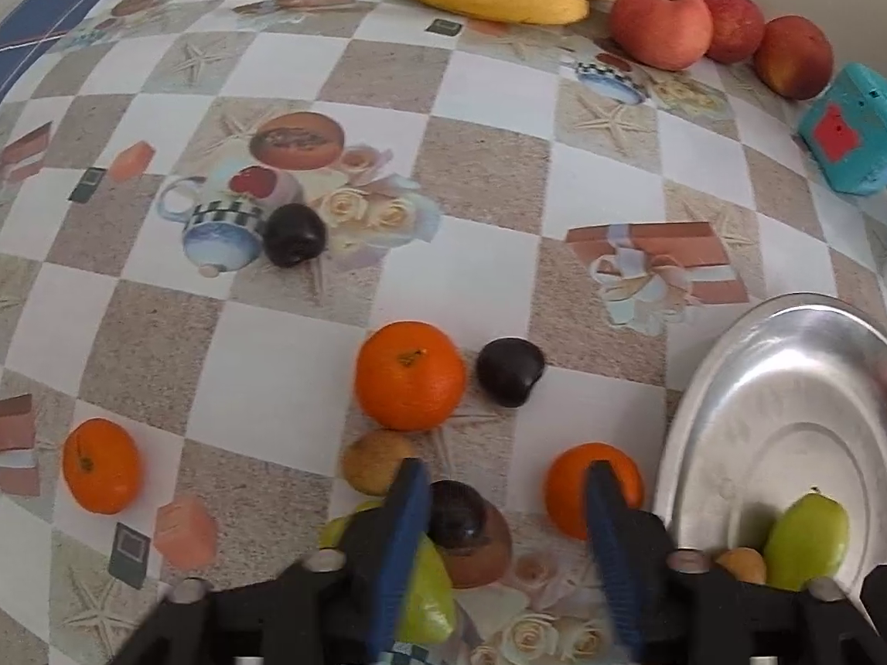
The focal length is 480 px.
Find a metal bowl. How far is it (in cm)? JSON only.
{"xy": [803, 400], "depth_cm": 21.6}
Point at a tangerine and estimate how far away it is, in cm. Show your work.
Pixel: (408, 368)
Opposite edges: (355, 376), (465, 376)
Apparent size = 465 - 355 = 110 px
Physical size ≈ 3.8 cm
Depth = focal length · physical size / apparent size = 480 · 3.8 / 110 = 16.6 cm
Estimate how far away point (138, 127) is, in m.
0.196
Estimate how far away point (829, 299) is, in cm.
20.2
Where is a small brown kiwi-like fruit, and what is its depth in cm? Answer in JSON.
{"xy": [370, 462], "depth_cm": 15.2}
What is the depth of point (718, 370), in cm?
17.6
